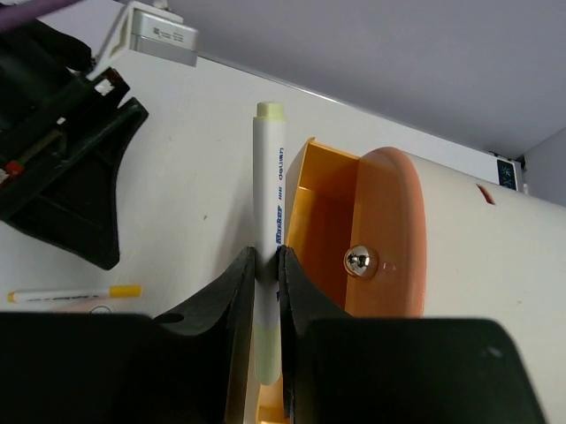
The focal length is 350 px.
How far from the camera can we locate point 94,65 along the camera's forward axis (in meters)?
0.197

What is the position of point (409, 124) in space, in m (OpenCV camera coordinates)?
(0.234, -0.171, 0.637)

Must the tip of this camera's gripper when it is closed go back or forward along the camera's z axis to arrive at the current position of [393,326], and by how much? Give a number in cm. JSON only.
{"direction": "back", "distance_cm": 11.6}

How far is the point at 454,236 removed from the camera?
19.6cm

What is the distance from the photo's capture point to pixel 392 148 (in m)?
0.257

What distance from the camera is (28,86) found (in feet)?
0.640

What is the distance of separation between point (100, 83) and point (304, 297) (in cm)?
19.0

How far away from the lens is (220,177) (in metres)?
0.457

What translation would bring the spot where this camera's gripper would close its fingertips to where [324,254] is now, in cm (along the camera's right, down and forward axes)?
(4.6, 2.0, 19.2)

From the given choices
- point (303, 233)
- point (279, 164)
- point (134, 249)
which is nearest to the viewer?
point (279, 164)

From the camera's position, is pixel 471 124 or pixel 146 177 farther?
pixel 471 124

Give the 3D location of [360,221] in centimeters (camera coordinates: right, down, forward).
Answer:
(5.7, 0.3, 25.7)

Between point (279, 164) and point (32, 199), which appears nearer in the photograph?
point (279, 164)

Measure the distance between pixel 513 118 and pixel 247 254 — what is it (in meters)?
0.640

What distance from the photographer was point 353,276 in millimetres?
225

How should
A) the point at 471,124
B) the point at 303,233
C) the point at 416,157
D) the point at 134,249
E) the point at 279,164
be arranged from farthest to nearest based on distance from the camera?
the point at 471,124, the point at 134,249, the point at 303,233, the point at 416,157, the point at 279,164

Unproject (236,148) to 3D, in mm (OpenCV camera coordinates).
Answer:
(-65, -95, 481)

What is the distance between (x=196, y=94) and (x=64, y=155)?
34.2 cm

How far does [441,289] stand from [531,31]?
464mm

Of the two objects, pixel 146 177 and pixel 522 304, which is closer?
pixel 522 304

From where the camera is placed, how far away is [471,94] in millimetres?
558

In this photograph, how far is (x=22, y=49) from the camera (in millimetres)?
192

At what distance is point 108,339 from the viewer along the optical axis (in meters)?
0.032

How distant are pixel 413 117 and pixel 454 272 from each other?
19.86 inches

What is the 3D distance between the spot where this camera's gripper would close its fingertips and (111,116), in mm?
125

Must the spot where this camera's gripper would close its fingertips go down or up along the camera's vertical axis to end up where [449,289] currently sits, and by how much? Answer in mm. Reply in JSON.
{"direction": "down", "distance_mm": 22}
